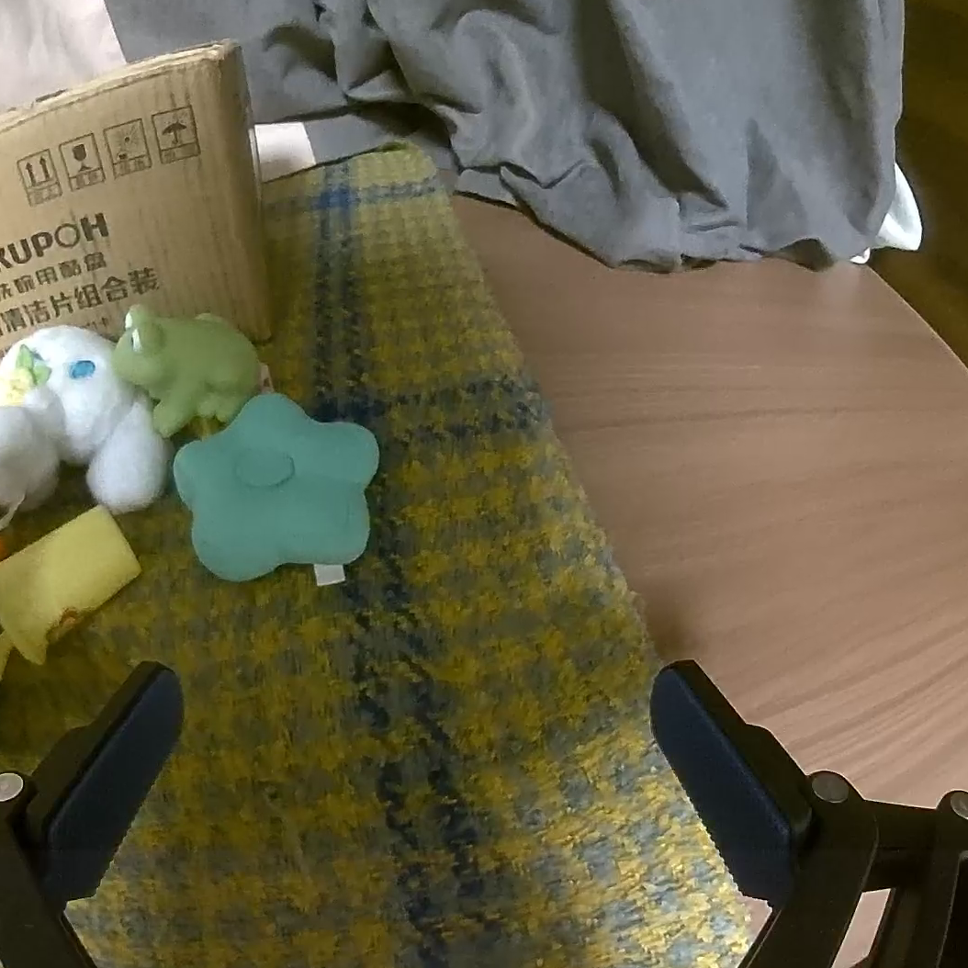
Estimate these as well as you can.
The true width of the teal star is 0.073 m.
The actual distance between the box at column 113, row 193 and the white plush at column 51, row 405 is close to 0.097 m.
